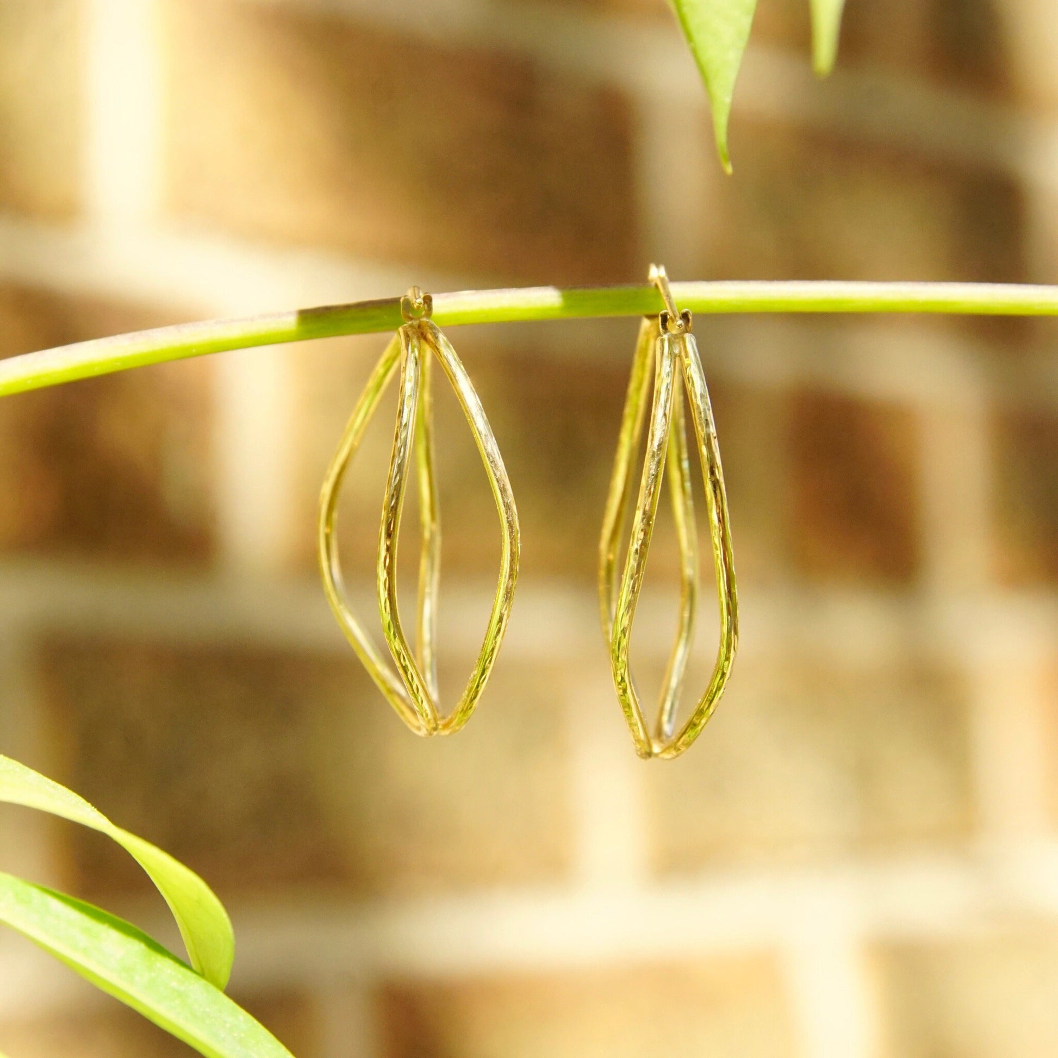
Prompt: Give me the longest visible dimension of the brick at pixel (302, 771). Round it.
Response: About 8 in.

